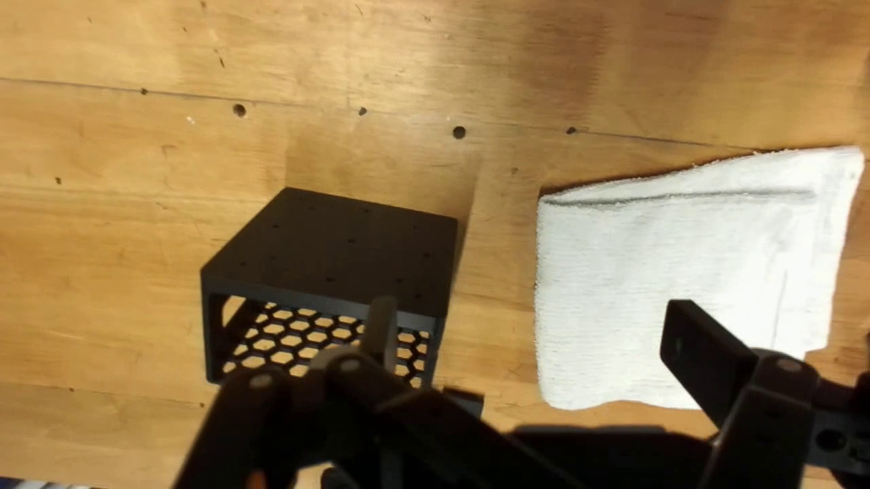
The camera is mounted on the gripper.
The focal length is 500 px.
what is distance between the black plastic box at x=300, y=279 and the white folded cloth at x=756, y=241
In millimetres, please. 320
